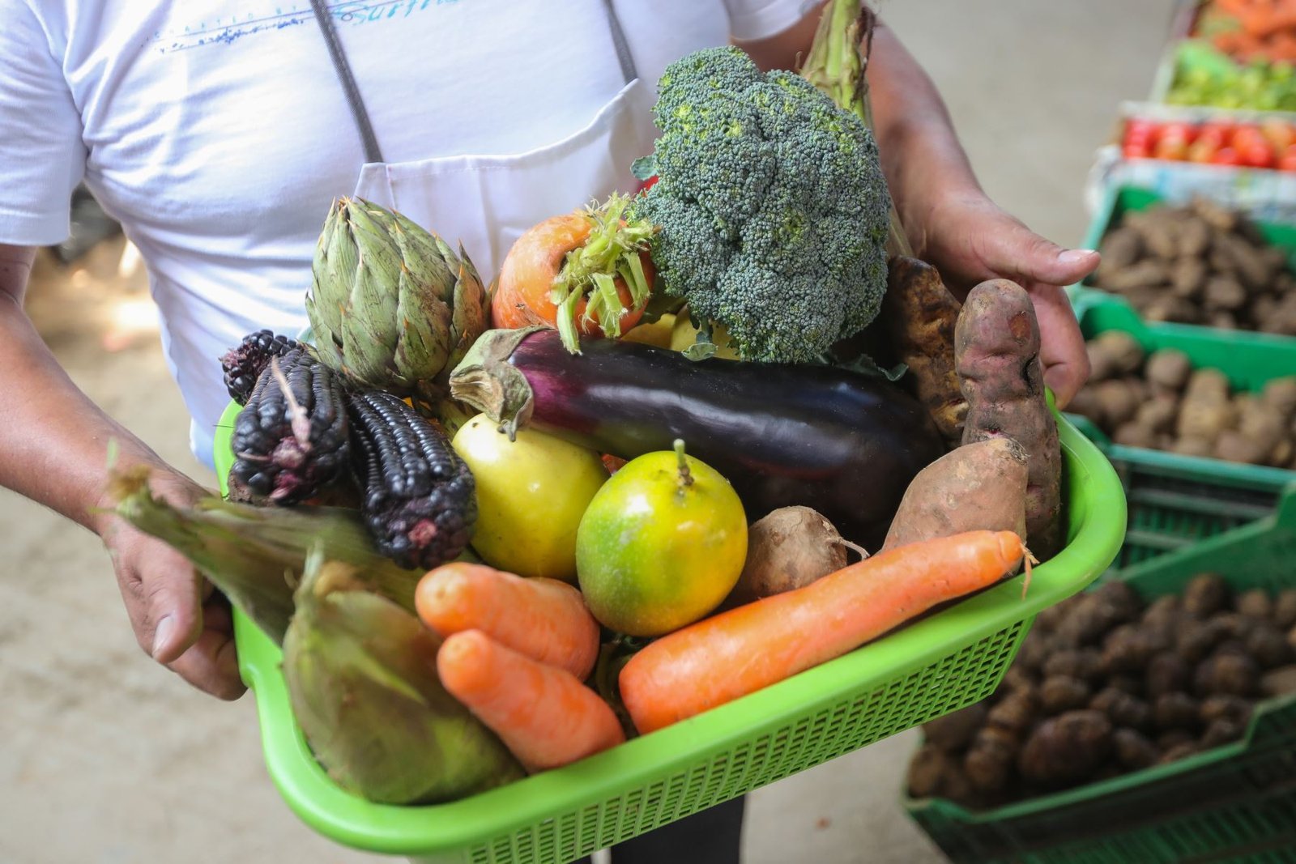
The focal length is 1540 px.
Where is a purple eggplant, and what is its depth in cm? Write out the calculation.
Position in the image: (714, 421)
Opposite edges: (462, 363), (932, 460)
Size in the image = sqrt((932 - 462)^2 + (460 - 363)^2) = 480 px
True size ≈ 20.6 cm
Distance = focal length * true size / size in the image = 1540 * 20.6 / 480 = 66.1 cm
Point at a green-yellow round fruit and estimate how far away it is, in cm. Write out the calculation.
Position in the image: (660, 546)
Opposite edges: (608, 626), (709, 466)
Size in the image = sqrt((709 - 608)^2 + (626 - 466)^2) = 189 px
True size ≈ 7.5 cm
Distance = focal length * true size / size in the image = 1540 * 7.5 / 189 = 61.1 cm
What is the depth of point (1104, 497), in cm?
65.5
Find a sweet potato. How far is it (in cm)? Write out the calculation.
Position in the image: (1011, 397)
Opposite edges: (982, 284), (1053, 553)
Size in the image = sqrt((1053 - 982)^2 + (553 - 284)^2) = 278 px
True size ≈ 11.9 cm
Distance = focal length * true size / size in the image = 1540 * 11.9 / 278 = 65.9 cm
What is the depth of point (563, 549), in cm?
64.8
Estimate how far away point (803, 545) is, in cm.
63.0
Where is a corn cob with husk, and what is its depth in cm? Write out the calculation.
Position in the image: (257, 546)
Opposite edges: (117, 509), (412, 587)
Size in the image = sqrt((412 - 117)^2 + (587 - 509)^2) = 305 px
True size ≈ 11.2 cm
Distance = focal length * true size / size in the image = 1540 * 11.2 / 305 = 56.6 cm
